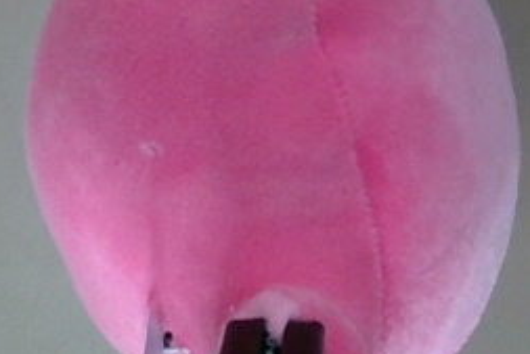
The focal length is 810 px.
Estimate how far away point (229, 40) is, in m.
0.171
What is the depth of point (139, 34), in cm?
17.4
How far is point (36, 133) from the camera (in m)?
0.181
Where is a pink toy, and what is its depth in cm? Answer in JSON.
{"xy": [273, 126], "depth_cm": 16.4}
